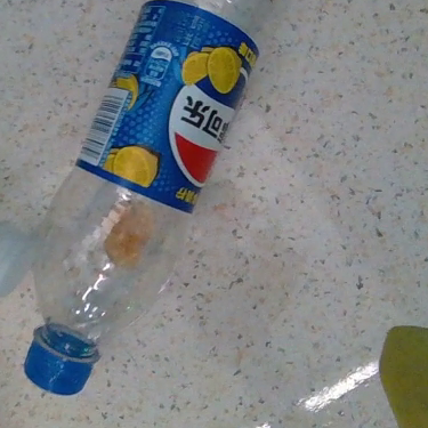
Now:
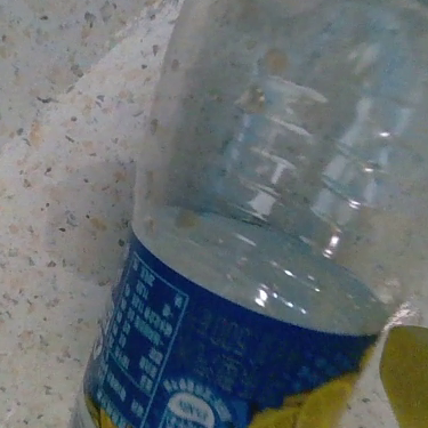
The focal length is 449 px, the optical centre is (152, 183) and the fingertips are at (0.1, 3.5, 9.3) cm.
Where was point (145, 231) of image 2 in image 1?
out of view
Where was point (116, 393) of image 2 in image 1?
[127, 64]
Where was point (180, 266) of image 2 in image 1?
out of view
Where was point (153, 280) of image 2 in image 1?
[150, 9]
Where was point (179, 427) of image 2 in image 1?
[155, 63]
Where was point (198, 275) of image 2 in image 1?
out of view
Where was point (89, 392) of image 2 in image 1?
[113, 79]
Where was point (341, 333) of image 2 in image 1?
[229, 22]
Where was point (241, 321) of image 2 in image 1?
[185, 10]
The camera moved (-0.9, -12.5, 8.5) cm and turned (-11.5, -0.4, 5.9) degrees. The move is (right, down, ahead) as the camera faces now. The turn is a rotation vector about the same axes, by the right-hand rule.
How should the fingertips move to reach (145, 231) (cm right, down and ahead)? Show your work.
Same point in image 1: out of view, so can't triangulate
Depth by eye ≈ 8.8 cm
Right of the camera = (x − centre x) × depth ÷ focal length = (145 − 152) × 8.8 ÷ 449 = -0.1 cm
Down from the camera = (y − centre y) × depth ÷ focal length = (231 − 183) × 8.8 ÷ 449 = 0.9 cm
From the fingertips = (right, down, depth) − fingertips = (-0.1, 0.9, 8.8) − (0.1, 3.5, 9.3) = (-0.2, -2.6, -0.5) cm
Between the fingers? no
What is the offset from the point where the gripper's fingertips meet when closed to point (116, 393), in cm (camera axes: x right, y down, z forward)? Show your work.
Same point in image 1: (127, 64)
Lens distortion: small
Without the rotation = (127, 64) rotated by (11.5, 0.4, -5.9) degrees = (110, -36)
Shift in y = -36 − 393 = -429 px
Pixels from centre = -36 − 183 = -219 px
Depth = (focal length × move down − pixels from centre × move ahead) ÷ shift = (449 × (-12.5) − (-219) × 8.5) ÷ (-429) = (-5612.5 − (-1861.5)) ÷ (-429) = -3751 ÷ (-429) = 8.7 cm
Right of the camera = (x − centre x) × depth ÷ focal length = (116 − 152) × 8.7 ÷ 449 = -0.7 cm
Down from the camera = (y − centre y) × depth ÷ focal length = (393 − 183) × 8.7 ÷ 449 = 4.1 cm
From the fingertips = (right, down, depth) − fingertips = (-0.7, 4.1, 8.7) − (0.1, 3.5, 9.3) = (-0.8, 0.6, -0.6) cm
Between the fingers? yes
